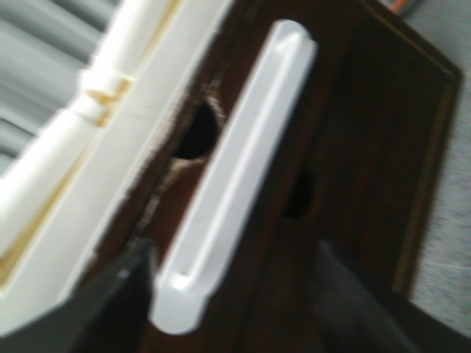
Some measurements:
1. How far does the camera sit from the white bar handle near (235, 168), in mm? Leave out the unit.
199
